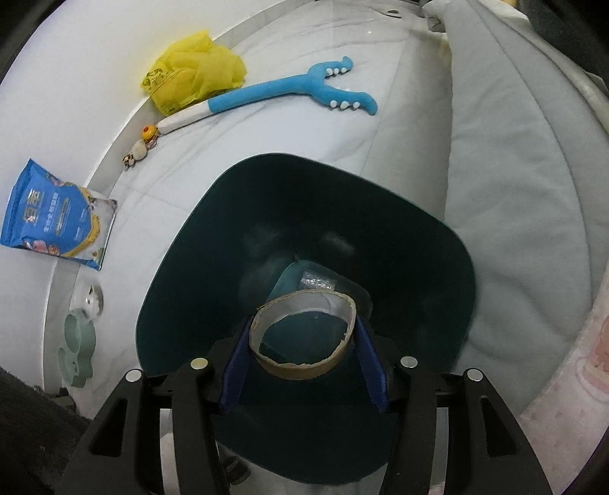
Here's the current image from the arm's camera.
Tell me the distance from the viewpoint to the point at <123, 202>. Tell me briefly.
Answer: 52.0 cm, roughly.
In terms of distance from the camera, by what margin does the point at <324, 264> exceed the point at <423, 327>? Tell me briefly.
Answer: It's 21.2 cm deeper.
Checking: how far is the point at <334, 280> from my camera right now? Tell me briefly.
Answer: The depth is 40.3 cm.
